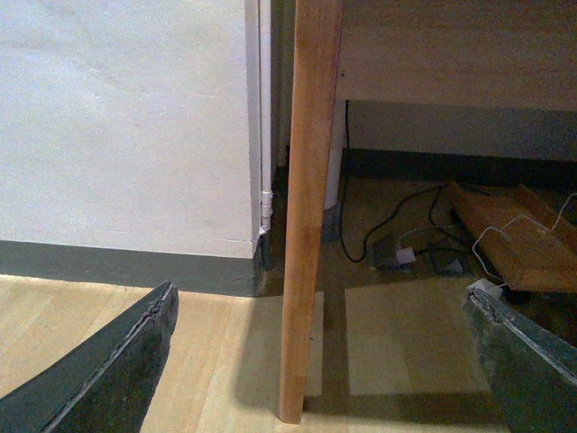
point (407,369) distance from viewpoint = 27.7 inches
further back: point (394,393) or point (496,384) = point (394,393)
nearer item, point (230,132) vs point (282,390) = point (282,390)
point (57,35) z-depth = 23.3 inches
